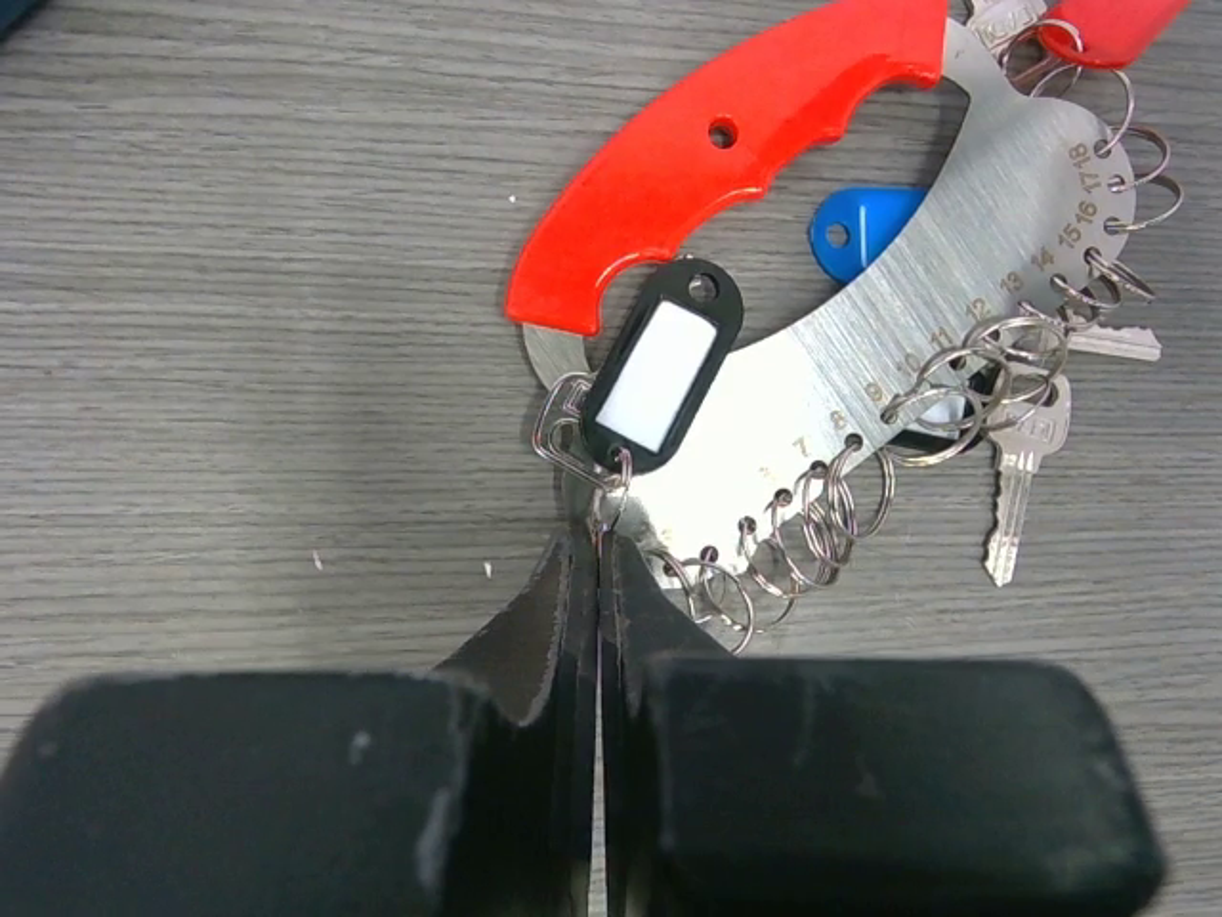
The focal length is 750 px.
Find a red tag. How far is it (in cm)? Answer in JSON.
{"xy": [1114, 52], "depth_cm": 16.4}
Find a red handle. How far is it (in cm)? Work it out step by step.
Pixel: (707, 148)
Endpoints: (675, 88), (755, 197)
Apparent span = sqrt((755 - 675)**2 + (197 - 88)**2) = 135 px
True span ~ 2.8 cm
Depth = focal length * true span / apparent span = 750 * 2.8 / 135 = 15.6 cm
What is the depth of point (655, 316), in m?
0.155
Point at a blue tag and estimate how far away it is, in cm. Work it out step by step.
Pixel: (860, 220)
Endpoints: (819, 260), (892, 187)
Apparent span = sqrt((892 - 819)**2 + (260 - 187)**2) = 103 px
True span ~ 2.4 cm
Depth = focal length * true span / apparent span = 750 * 2.4 / 103 = 17.5 cm
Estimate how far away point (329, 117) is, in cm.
15.1
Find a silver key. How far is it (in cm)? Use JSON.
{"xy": [1037, 438], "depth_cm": 18.0}
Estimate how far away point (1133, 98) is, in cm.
18.4
